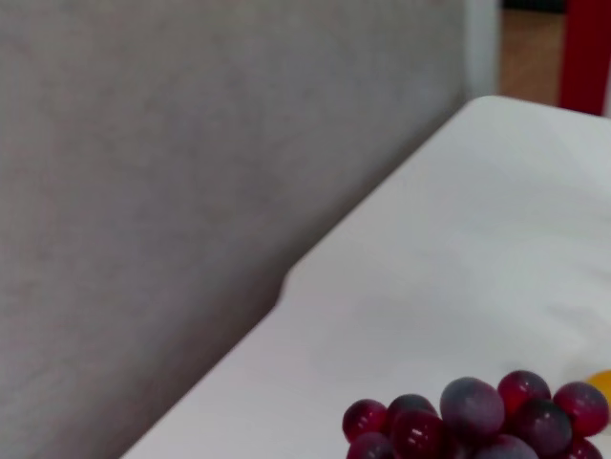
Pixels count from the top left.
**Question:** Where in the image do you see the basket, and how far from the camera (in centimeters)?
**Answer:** Not in the image.

**Question:** If I'm looking through this camera, how far away is the white table at column 458, row 269? (Unit: centimeters)
**Answer:** About 59.4 cm.

